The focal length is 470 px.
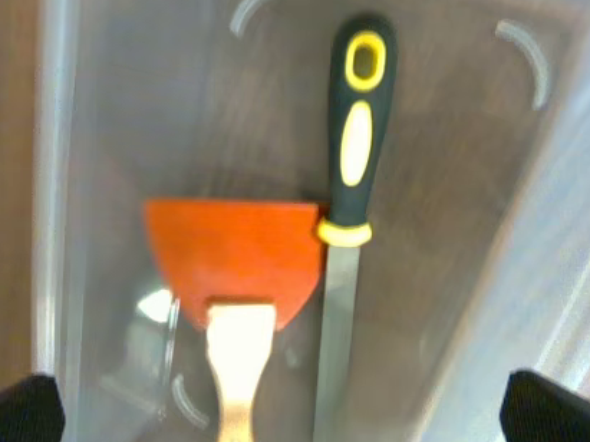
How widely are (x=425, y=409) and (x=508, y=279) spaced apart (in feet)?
0.30

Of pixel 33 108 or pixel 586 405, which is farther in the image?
pixel 33 108

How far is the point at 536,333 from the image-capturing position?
23.1 centimetres

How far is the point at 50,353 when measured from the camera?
1.133ft

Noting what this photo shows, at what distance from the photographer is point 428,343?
0.25 metres

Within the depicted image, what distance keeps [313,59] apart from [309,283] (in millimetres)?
112

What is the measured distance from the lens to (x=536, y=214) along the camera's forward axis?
0.707ft

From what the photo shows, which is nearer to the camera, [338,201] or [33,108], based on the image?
[338,201]

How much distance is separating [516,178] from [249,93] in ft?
0.45

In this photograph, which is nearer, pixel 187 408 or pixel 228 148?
pixel 228 148

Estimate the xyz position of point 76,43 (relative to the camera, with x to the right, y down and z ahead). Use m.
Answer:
(-0.126, -0.102, 0.267)

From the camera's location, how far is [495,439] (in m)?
0.25

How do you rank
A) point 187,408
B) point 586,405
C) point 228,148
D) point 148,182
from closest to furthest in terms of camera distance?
point 586,405, point 228,148, point 148,182, point 187,408

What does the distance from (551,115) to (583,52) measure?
0.03 m

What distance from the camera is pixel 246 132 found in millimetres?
249

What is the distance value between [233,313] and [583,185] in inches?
6.82

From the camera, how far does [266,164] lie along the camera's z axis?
25.0 centimetres

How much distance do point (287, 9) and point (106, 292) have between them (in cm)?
21.4

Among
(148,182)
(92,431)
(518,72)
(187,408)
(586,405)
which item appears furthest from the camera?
(92,431)

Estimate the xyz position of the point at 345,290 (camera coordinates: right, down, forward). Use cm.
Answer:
(2.7, 3.7, 24.9)

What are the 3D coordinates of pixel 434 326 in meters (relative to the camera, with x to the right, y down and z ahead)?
(0.073, 0.056, 0.246)

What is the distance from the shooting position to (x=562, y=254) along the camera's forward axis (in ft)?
0.71

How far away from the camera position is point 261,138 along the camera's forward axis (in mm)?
247
